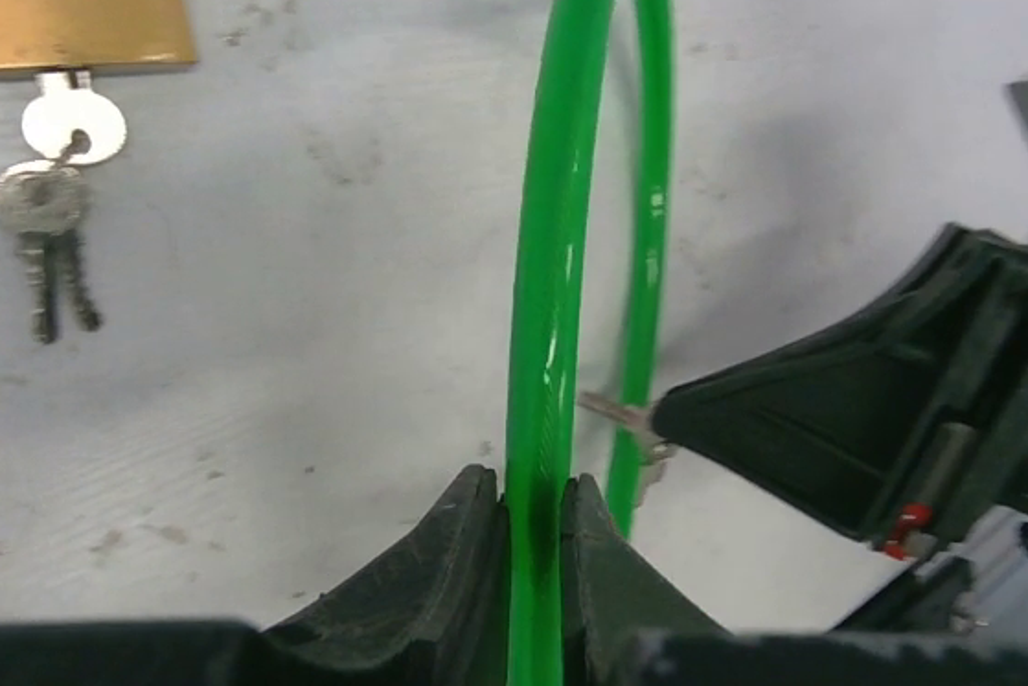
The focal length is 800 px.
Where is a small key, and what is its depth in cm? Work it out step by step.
Location: (68, 109)
Opposite edges: (73, 70), (73, 164)
Size in pixels = 164 - 70 = 94 px
Physical size: about 2.2 cm
Depth = focal length * physical size / size in pixels = 800 * 2.2 / 94 = 18.7 cm
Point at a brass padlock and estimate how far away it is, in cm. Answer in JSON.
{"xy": [21, 6], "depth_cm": 17.6}
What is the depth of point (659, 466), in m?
0.316
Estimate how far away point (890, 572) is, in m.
0.484
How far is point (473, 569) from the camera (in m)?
0.096
